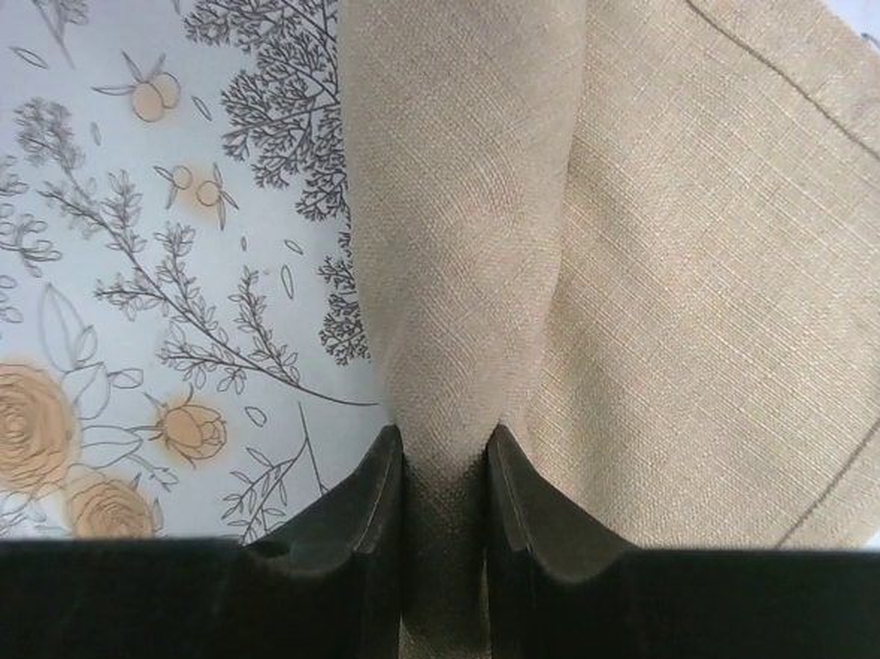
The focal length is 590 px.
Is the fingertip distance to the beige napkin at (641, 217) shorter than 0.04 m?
nope
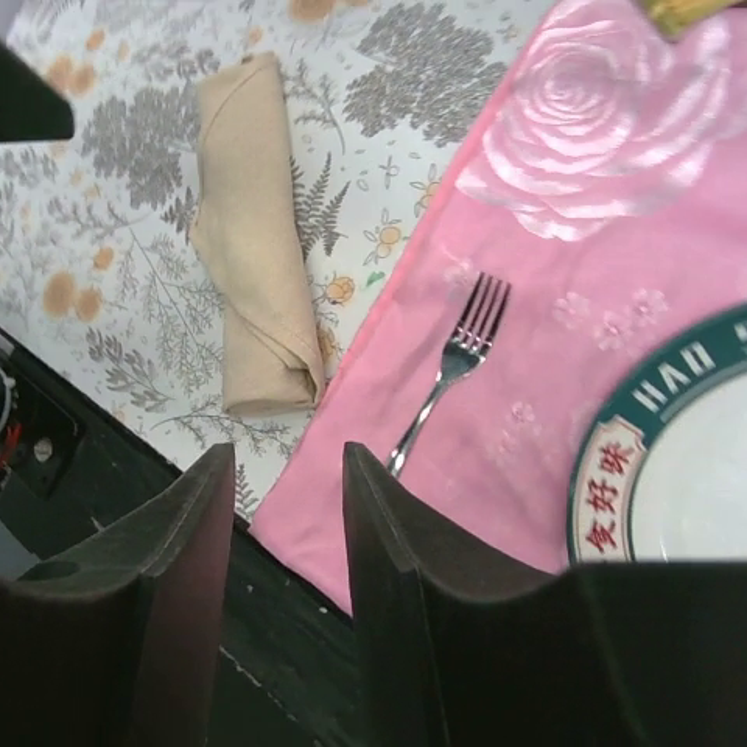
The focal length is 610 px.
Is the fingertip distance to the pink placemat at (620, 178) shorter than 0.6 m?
yep
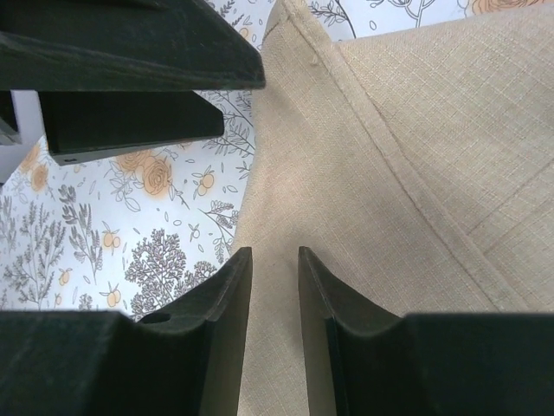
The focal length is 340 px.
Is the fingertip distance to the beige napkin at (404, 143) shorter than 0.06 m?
nope
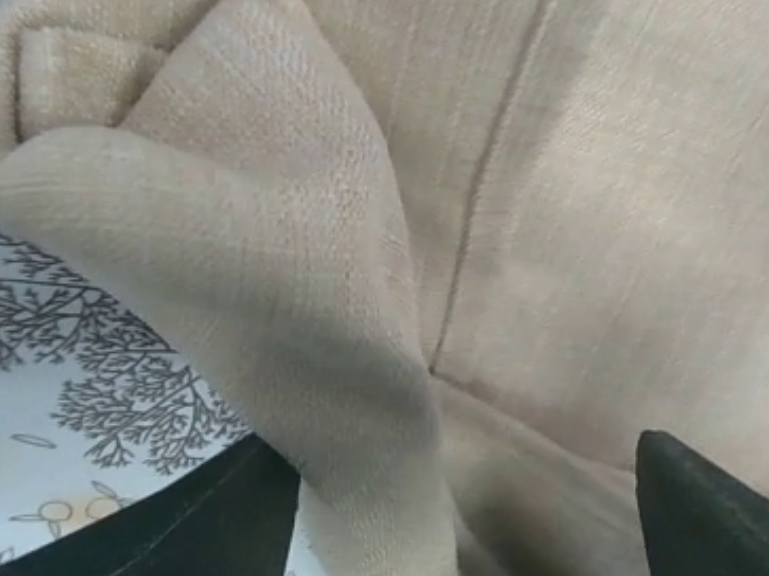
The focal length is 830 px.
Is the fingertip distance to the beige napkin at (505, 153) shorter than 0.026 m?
nope
